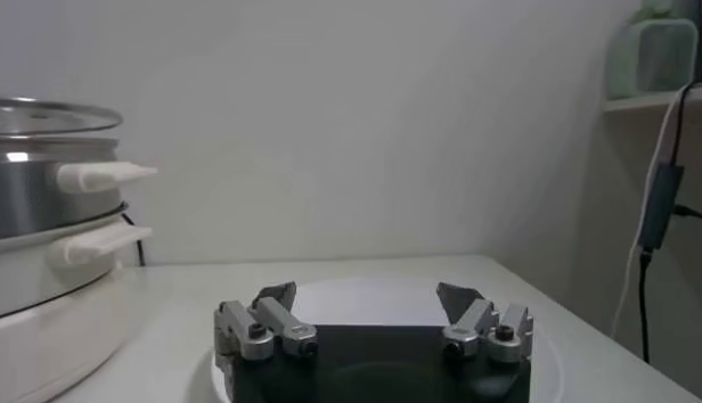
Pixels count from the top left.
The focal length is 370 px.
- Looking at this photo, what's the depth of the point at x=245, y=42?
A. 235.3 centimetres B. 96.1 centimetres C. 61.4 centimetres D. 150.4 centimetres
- C. 61.4 centimetres
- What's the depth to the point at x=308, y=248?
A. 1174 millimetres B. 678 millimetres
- B. 678 millimetres
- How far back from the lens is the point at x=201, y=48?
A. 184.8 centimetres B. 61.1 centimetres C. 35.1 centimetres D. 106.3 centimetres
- B. 61.1 centimetres
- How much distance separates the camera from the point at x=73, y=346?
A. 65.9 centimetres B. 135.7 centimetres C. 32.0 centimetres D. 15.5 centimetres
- C. 32.0 centimetres
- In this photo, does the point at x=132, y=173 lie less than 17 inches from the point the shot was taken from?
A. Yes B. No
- A. Yes
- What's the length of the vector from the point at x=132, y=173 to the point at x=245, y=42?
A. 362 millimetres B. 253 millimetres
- A. 362 millimetres
